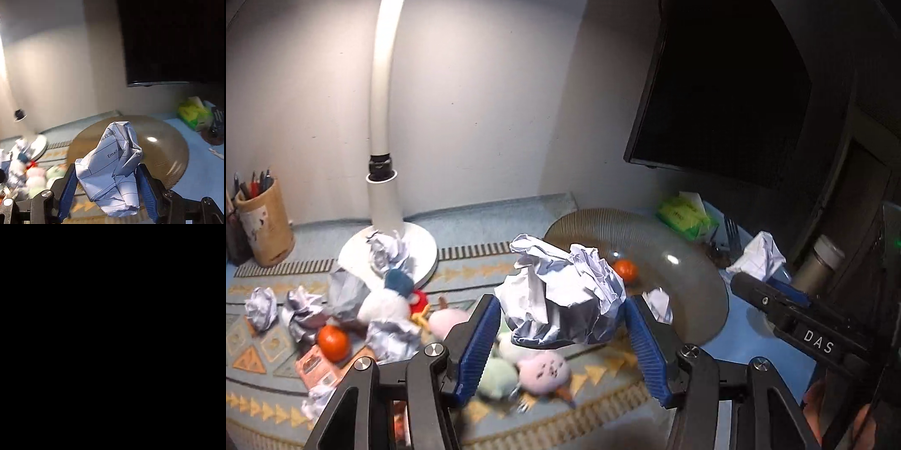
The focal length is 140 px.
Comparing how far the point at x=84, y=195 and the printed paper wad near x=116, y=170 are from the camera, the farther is the point at x=84, y=195.
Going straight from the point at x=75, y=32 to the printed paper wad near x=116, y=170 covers 430 mm.
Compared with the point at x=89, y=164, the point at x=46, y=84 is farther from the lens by 331 mm.
